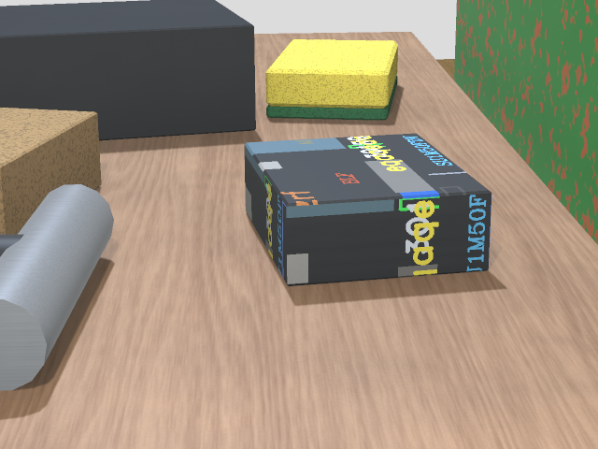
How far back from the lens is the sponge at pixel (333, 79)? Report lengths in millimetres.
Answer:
633
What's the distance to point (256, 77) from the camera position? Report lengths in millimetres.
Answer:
751
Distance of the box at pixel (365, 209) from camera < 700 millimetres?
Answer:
yes
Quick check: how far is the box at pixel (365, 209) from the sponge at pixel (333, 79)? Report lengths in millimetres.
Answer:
241
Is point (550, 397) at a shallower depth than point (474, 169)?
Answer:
yes
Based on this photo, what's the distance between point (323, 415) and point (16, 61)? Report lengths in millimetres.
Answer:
321
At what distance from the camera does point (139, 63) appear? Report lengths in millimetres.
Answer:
591
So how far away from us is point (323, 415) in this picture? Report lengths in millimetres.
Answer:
316
